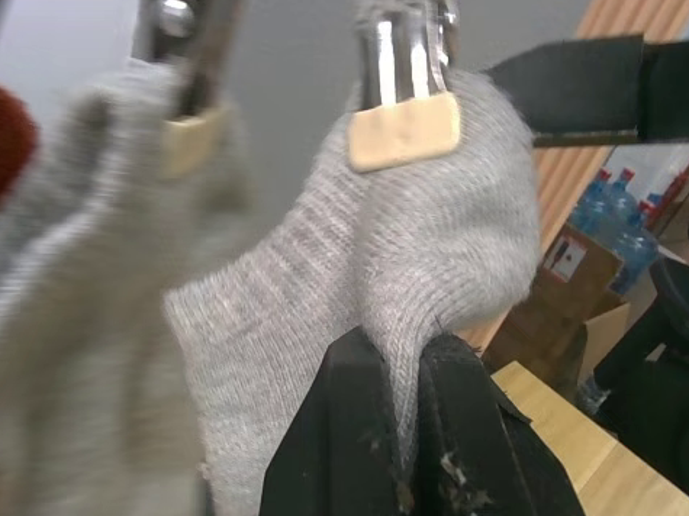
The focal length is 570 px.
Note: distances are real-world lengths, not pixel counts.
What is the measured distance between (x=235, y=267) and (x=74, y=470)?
69 millimetres

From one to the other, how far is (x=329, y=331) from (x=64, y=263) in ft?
0.168

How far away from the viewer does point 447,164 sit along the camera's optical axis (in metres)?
0.102

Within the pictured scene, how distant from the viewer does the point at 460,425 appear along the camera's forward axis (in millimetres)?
67

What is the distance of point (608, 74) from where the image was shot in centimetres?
13.0

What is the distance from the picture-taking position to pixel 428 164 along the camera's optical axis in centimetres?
10.3

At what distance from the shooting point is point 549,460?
0.220 feet

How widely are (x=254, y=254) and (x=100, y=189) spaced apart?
0.031m

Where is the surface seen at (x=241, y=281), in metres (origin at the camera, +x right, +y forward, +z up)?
(-0.020, 0.113, -0.005)

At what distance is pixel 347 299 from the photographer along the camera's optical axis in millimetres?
101

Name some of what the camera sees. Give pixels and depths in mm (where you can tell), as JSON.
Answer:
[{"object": "end clip", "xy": [403, 121], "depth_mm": 107}, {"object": "grey sock", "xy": [71, 323]}]

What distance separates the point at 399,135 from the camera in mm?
107

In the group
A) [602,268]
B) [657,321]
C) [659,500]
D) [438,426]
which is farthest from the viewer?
[602,268]

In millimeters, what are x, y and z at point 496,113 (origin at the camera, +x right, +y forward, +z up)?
(29, 110, 27)

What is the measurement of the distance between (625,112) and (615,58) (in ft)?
0.040

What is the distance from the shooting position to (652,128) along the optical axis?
12.8 centimetres

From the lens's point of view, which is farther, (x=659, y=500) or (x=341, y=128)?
(x=659, y=500)

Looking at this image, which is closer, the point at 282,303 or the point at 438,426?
the point at 438,426
